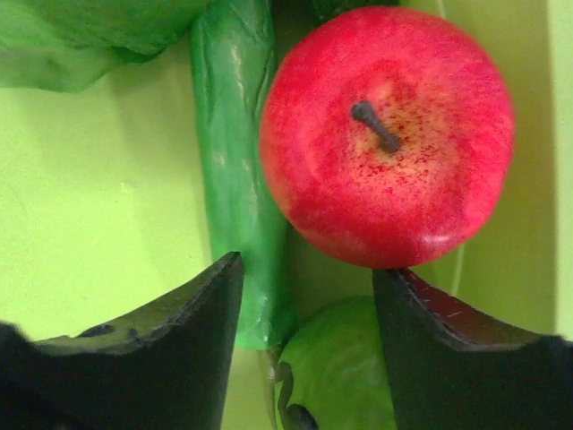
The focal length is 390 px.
Query: How far does the camera sit from the spot at pixel (344, 273)? (in inches) Digits only.
Result: 7.2
Query: Depth to the spot at pixel (157, 245), please. (in inches) Digits only.
Result: 6.8
Query: How far into the scene is the spot at pixel (430, 250), counting from the camera? (in inches) Digits only.
Result: 4.1
Query: What's the range from the camera to the spot at pixel (106, 188)? (in inches) Digits only.
Result: 6.4
Query: Which is at a greater distance from the camera, the spot at pixel (287, 249) or the spot at pixel (470, 323)?
Result: spot at pixel (287, 249)
